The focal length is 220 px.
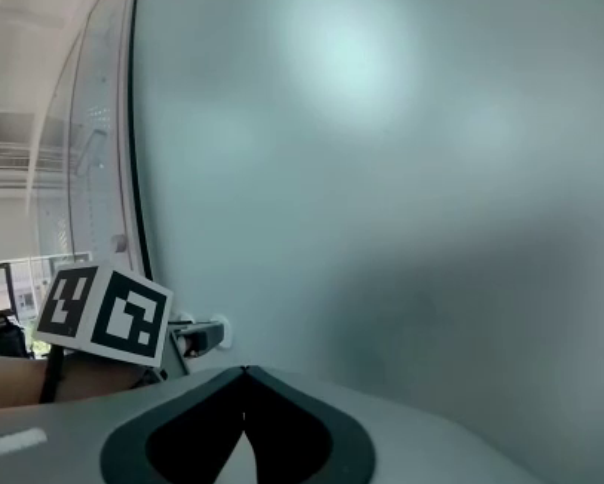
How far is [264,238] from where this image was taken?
0.645ft

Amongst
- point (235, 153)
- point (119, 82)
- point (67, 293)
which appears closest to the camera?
point (67, 293)

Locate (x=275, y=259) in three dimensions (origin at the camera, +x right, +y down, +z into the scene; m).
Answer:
(-0.023, 0.015, 0.193)

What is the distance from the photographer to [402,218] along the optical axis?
153 mm

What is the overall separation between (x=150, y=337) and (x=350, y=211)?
18.2 centimetres

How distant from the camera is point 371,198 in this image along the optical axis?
16.1cm

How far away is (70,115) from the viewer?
42.5 centimetres

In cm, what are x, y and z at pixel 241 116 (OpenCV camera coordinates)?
(-5.5, -12.4, 20.0)

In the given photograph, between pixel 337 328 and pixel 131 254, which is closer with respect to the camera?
pixel 337 328

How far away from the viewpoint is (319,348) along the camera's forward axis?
17.9 centimetres

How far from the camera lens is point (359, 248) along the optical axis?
16.5 centimetres

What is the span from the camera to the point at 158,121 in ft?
0.840

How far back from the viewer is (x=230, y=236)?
21.2cm

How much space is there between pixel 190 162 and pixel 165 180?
0.054 metres

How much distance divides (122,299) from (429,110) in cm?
25.7

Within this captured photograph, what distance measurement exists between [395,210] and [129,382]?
0.235 m

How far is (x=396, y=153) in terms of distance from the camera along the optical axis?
0.499 feet

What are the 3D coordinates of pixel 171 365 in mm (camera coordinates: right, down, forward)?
(-110, 109, 156)

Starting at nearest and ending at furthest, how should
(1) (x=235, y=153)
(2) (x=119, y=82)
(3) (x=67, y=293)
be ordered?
(3) (x=67, y=293) → (1) (x=235, y=153) → (2) (x=119, y=82)

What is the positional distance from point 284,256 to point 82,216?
1.784 feet

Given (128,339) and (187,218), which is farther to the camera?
(187,218)

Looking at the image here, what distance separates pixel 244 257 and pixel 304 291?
0.067m

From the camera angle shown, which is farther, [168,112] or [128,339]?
[168,112]
